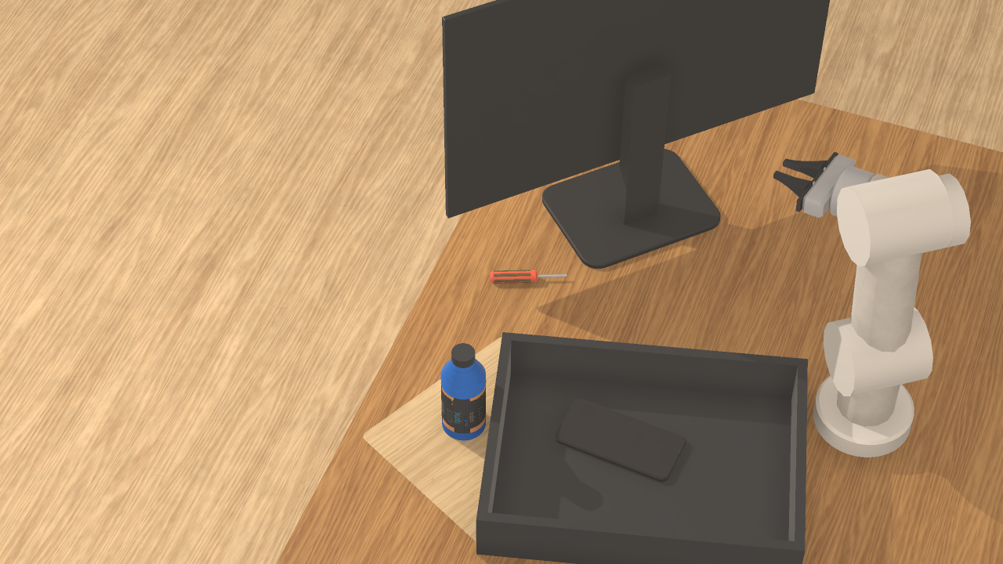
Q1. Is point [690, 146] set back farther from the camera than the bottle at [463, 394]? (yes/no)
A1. yes

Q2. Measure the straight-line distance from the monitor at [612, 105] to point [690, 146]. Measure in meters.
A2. Looks like 0.30 m.

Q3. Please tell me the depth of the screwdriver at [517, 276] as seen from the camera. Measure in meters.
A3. It's 2.86 m away.

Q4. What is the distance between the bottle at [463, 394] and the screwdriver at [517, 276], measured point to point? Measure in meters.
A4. Looks like 0.29 m.

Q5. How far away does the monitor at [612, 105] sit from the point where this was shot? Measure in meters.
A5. Looks like 2.78 m.

